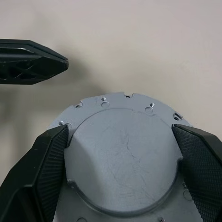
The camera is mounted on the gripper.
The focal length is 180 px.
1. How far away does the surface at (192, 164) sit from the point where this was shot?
roughly 8.1 centimeters
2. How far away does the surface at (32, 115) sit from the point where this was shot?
roughly 16.1 centimeters
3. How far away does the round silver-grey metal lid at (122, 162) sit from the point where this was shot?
roughly 8.7 centimeters
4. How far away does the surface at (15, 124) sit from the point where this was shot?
roughly 15.8 centimeters
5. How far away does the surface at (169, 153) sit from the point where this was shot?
roughly 9.1 centimeters
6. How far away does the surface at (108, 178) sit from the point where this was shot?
roughly 8.2 centimeters
